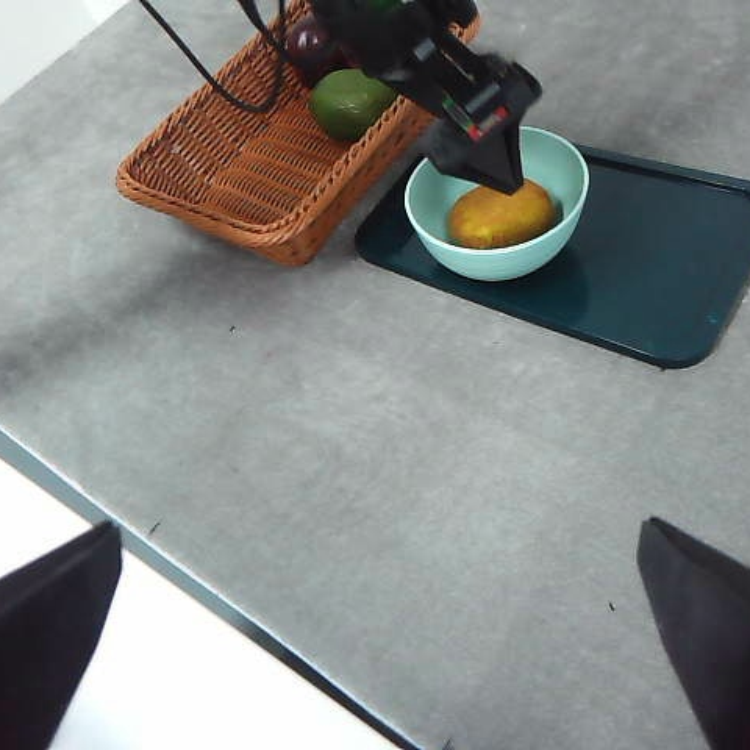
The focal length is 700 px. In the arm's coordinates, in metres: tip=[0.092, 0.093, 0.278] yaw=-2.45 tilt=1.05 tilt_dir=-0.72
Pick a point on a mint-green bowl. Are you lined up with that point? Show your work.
Mint-green bowl: at (552, 163)
Where the gripper would land if lowered straight down: below the picture
Error right in the picture: about 0.065 m
Error up in the picture: about 0.359 m
Picture right, in the arm's axes = (cos(yaw), sin(yaw)) = (cos(-2.45), sin(-2.45)) = (-0.770, -0.638)
Picture up, in the arm's axes = (-sin(yaw), cos(yaw)) = (0.638, -0.770)
Move = error right * picture right + error up * picture up = 0.065 * (-0.770, -0.638) + 0.359 * (0.638, -0.770) = (0.179, -0.318) m
Target = tip + move = (0.092, 0.093) + (0.179, -0.318) = (0.271, -0.225) m
Length of the move = sqrt(0.179^2 + (-0.318)^2) = 0.365 m
Lined up (within 0.02 m)? 0.365 >= 0.02, so no
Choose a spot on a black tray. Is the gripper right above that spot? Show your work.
Black tray: at (650, 277)
Where the gripper would land if lowered straight down: below the picture
Error right in the picture: about 0.114 m
Error up in the picture: about 0.282 m
Picture right, in the arm's axes = (cos(yaw), sin(yaw)) = (cos(-2.45), sin(-2.45)) = (-0.770, -0.638)
Picture up, in the arm's axes = (-sin(yaw), cos(yaw)) = (0.638, -0.770)
Move = error right * picture right + error up * picture up = 0.114 * (-0.770, -0.638) + 0.282 * (0.638, -0.770) = (0.092, -0.290) m
Target = tip + move = (0.092, 0.093) + (0.092, -0.290) = (0.184, -0.197) m
Length of the move = sqrt(0.092^2 + (-0.290)^2) = 0.304 m
Lined up (within 0.02 m)? 0.304 >= 0.02, so no
